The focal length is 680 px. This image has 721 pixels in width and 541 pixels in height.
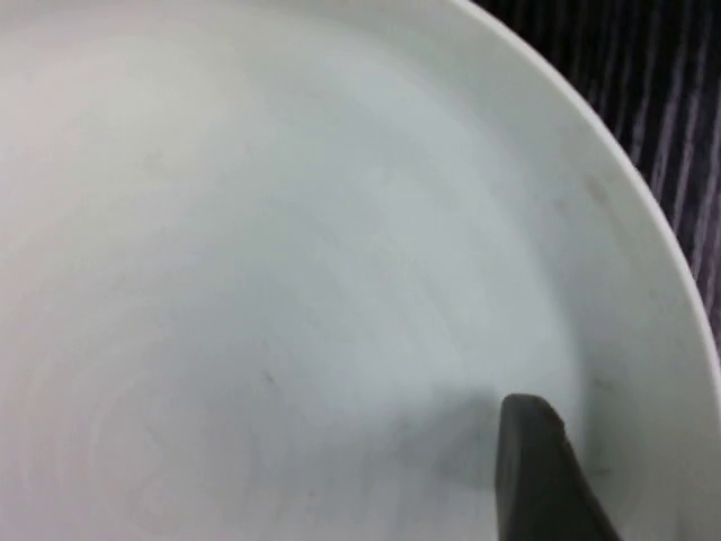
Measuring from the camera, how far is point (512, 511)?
0.258 ft

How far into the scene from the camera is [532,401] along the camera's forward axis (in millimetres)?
111

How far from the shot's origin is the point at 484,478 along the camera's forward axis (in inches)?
4.98

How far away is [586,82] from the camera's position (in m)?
0.143

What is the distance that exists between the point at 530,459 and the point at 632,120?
0.084 meters

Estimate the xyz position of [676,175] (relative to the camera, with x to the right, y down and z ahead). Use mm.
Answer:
(65, -21, 139)

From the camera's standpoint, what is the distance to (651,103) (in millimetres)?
141

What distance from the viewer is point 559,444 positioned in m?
0.094

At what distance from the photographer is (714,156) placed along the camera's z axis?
0.138 meters

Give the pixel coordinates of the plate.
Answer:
(283, 259)

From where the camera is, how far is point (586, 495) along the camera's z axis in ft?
0.268

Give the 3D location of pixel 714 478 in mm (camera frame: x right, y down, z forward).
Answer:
(56, 31, 107)
